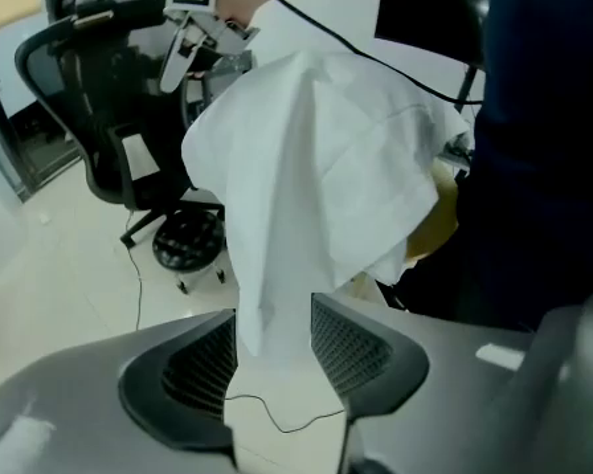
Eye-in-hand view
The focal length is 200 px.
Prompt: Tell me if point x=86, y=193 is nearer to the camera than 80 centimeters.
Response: no

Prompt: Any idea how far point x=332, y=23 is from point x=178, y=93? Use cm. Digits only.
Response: 103.4

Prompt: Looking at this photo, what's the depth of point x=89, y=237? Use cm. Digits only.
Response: 90.3

